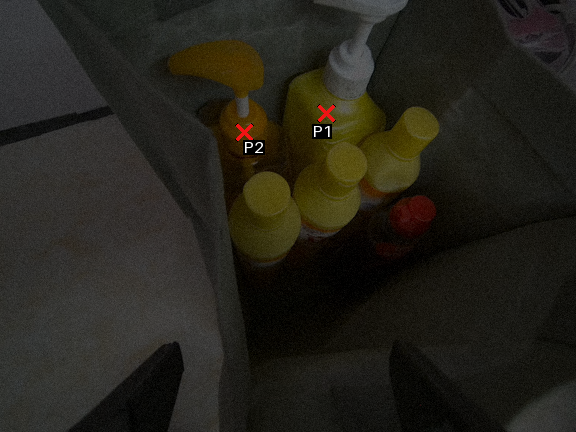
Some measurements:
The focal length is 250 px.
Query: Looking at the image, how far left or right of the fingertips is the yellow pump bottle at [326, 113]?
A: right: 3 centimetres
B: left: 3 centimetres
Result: A: right: 3 centimetres
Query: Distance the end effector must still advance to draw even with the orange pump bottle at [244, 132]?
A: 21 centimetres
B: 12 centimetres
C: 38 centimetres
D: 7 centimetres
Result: B: 12 centimetres
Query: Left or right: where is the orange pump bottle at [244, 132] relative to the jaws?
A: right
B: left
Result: B: left
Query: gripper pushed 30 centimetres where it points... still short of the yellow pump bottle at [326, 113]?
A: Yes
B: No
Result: B: No
